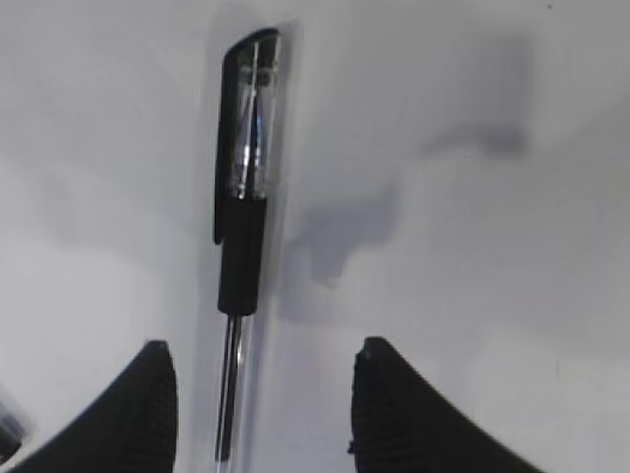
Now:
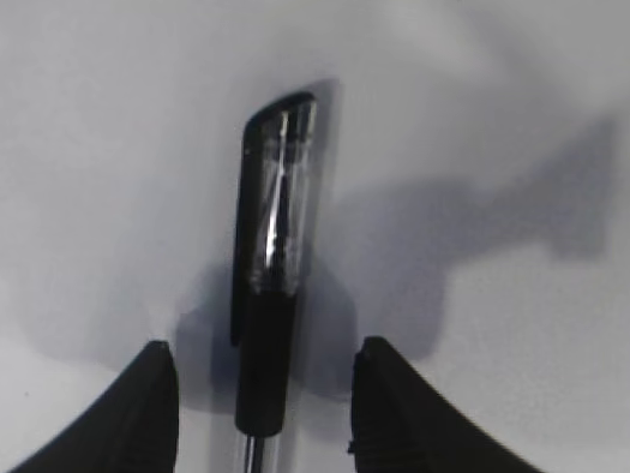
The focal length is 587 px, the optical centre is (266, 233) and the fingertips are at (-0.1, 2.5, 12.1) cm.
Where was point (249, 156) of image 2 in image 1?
[227, 80]
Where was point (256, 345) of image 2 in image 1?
[235, 242]
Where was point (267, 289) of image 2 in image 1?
[242, 192]
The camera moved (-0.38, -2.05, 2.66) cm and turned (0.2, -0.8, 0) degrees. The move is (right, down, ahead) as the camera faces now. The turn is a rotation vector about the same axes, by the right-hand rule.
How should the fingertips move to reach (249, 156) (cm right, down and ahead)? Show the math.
Same point in image 1: (227, 80)
Lens distortion: small
Without the rotation = (227, 80) rotated by (-0.2, 0.8, 0) degrees = (235, 82)
Shift in y = 82 − 156 = -74 px
Pixels from centre = 82 − 233 = -151 px
Depth = (focal length × move down − pixels from centre × move ahead) / shift = (587 × (-2.05) − (-151) × 2.66) / (-74) = (-1203.35 − (-401.66)) / (-74) = -801.69 / (-74) = 10.8 cm
Right of the camera = (x − centre x) × depth / focal length = (249 − 266) × 10.8 / 587 = -0.3 cm
Down from the camera = (y − centre y) × depth / focal length = (156 − 233) × 10.8 / 587 = -1.4 cm
Offset = (right, down, depth) − fingertips = (-0.3, -1.4, 10.8) − (-0.1, 2.5, 12.1) = (-0.2, -3.9, -1.3) cm
Would the fingertips close on that exact spot? no
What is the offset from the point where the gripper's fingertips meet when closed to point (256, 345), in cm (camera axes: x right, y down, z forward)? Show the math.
Same point in image 1: (235, 242)
Lens distortion: small
Without the rotation = (235, 242) rotated by (-0.2, 0.8, 0) degrees = (243, 244)
Shift in y = 244 − 345 = -101 px
Pixels from centre = 244 − 233 = 11 px
Depth = (focal length × move down − pixels from centre × move ahead) / shift = (587 × (-2.05) − 11 × 2.66) / (-101) = (-1203.35 − 29.26) / (-101) = -1232.61 / (-101) = 12.2 cm
Right of the camera = (x − centre x) × depth / focal length = (256 − 266) × 12.2 / 587 = -0.2 cm
Down from the camera = (y − centre y) × depth / focal length = (345 − 233) × 12.2 / 587 = 2.3 cm
Offset = (right, down, depth) − fingertips = (-0.2, 2.3, 12.2) − (-0.1, 2.5, 12.1) = (-0.1, -0.2, 0.1) cm
Would the fingertips close on that exact spot? yes
